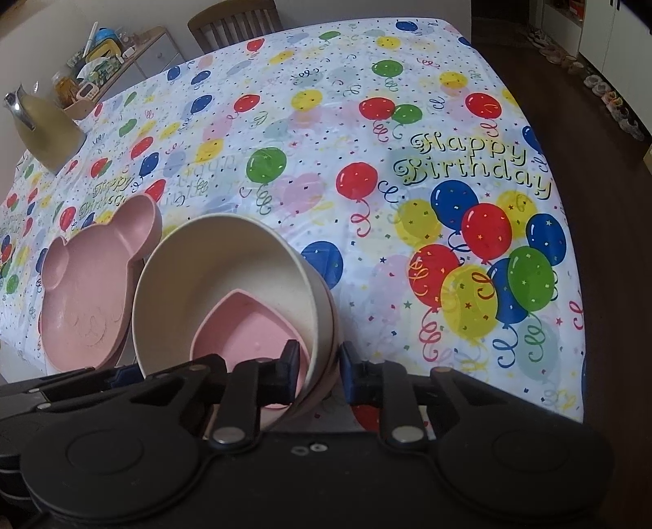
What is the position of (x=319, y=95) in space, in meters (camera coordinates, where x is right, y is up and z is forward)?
(0.000, 0.233, 0.338)

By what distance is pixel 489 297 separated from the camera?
0.647ft

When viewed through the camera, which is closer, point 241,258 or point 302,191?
point 241,258

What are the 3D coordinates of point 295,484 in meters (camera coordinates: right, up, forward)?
(-0.004, -0.036, 0.044)

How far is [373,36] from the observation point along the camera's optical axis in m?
0.393

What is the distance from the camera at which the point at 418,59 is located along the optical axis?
1.102 ft

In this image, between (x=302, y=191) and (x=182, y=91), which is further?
(x=182, y=91)

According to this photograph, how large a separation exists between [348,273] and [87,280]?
0.291m

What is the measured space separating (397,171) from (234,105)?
273 millimetres

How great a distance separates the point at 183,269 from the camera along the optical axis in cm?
15.9

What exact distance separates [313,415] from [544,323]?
0.181 m

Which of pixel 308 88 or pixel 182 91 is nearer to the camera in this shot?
pixel 308 88

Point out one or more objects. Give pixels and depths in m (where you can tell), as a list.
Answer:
- cream bowl (211, 264): 0.166 m
- chair (236, 20)
- pink bear-shaped plate (89, 293): 0.269 m
- tablecloth (448, 162): 0.252 m
- yellowish jug (44, 130)
- pink heart-shaped dish (244, 333): 0.169 m

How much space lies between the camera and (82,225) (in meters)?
0.376

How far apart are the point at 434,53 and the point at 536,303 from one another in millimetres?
383

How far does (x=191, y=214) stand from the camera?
0.302 meters

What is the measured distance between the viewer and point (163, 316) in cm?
15.6

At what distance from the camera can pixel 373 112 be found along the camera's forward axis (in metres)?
0.301
